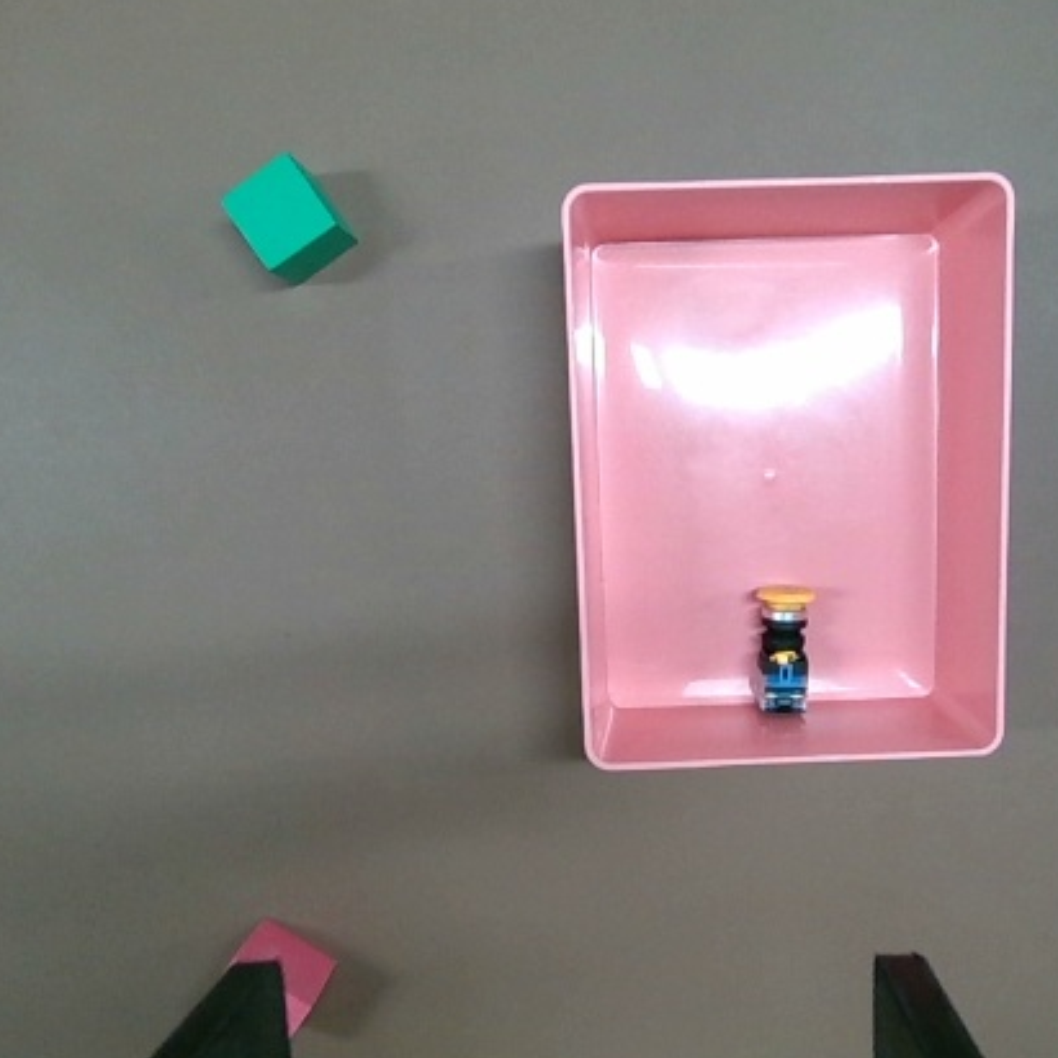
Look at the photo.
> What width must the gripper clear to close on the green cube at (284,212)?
5.2 centimeters
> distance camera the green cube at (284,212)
56.9 centimeters
